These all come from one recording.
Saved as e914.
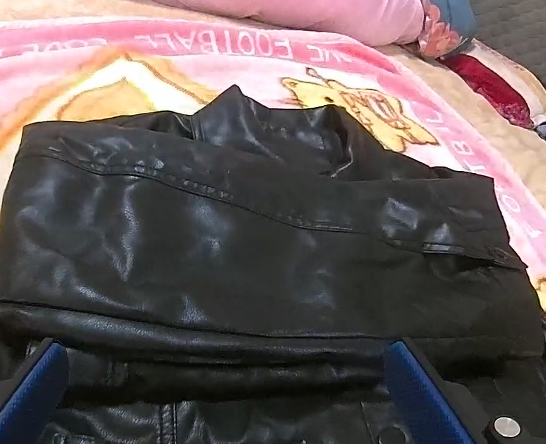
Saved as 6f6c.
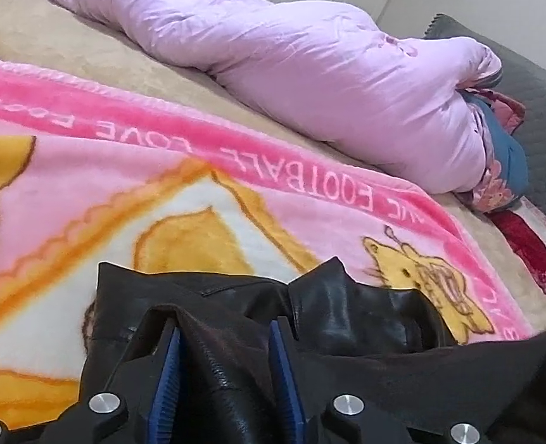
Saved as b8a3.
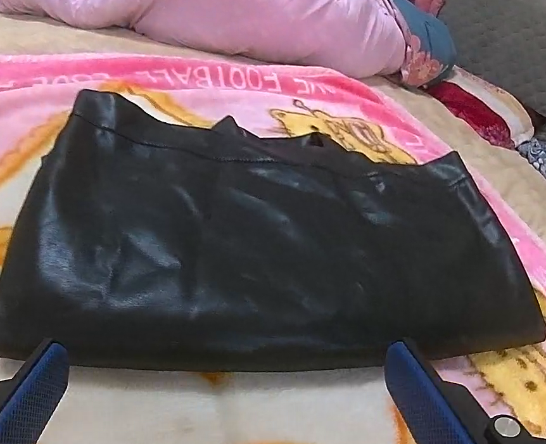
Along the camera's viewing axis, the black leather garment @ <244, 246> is 26.7 cm out.
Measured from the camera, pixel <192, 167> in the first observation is 25.9 cm away.
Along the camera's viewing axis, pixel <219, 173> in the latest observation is 32.3 cm out.
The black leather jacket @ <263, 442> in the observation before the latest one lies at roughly 8.2 cm from the camera.
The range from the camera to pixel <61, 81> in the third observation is 47.7 cm.
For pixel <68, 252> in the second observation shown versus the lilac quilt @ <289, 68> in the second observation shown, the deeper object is the lilac quilt @ <289, 68> in the second observation shown.
